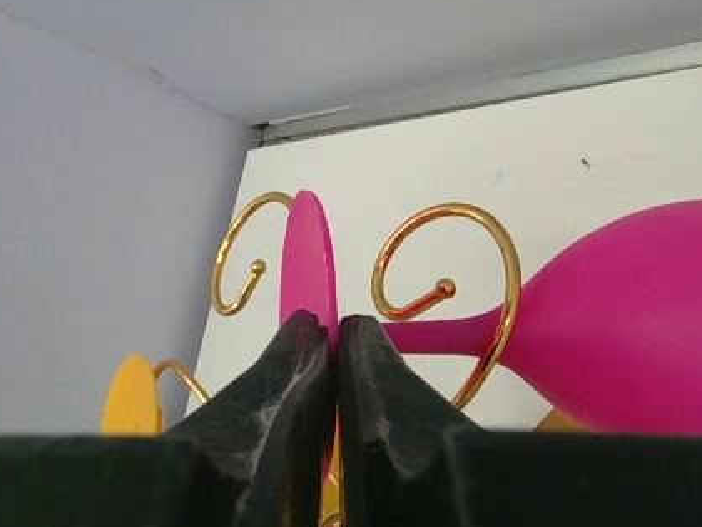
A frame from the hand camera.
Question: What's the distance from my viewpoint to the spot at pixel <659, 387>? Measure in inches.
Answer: About 6.7 in.

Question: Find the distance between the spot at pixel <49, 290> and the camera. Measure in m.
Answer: Approximately 0.785 m.

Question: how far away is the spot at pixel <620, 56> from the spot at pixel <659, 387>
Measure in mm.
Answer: 476 mm

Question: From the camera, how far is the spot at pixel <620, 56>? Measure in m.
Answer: 0.566 m from the camera.

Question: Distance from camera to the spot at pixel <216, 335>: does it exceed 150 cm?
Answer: no

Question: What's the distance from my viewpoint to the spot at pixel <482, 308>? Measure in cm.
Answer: Maybe 58.8 cm.

